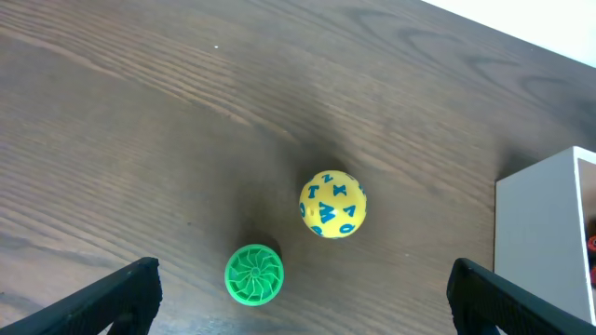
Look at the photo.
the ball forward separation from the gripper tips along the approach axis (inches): 6.0
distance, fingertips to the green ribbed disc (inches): 7.1
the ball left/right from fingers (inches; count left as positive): -1.1
